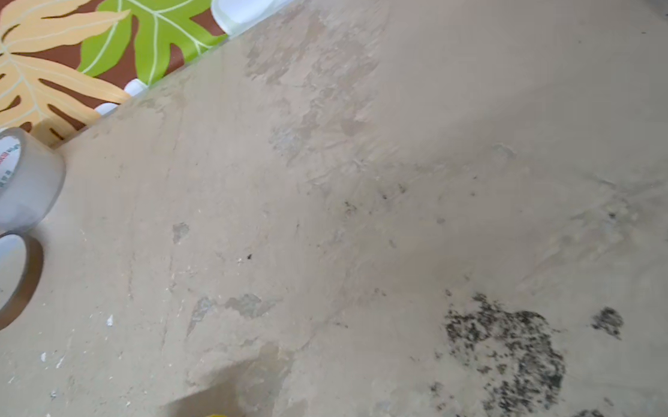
(1) Assess if point (82, 53) is at a larger distance from the camera than point (457, 63).
a: No
b: Yes
Solution: b
(2) the depth at point (180, 17)?
a: 286 millimeters
b: 573 millimeters
c: 203 millimeters
d: 405 millimeters
Solution: d
(3) What's the distance to point (134, 342) from the camera position?
a: 281 millimeters
b: 600 millimeters
Solution: a
(4) Estimate the distance from the camera to point (520, 3).
a: 302 millimeters
b: 165 millimeters
c: 553 millimeters
Solution: a
(5) distance camera point (524, 2)
a: 301 millimeters
b: 613 millimeters
Solution: a
(6) how far away is point (123, 302) from the camera in this shot
a: 557 millimeters
b: 1027 millimeters
c: 1897 millimeters
d: 302 millimeters
Solution: d
(7) how far point (457, 63) from point (82, 53)
a: 365 millimeters
b: 732 millimeters
Solution: a
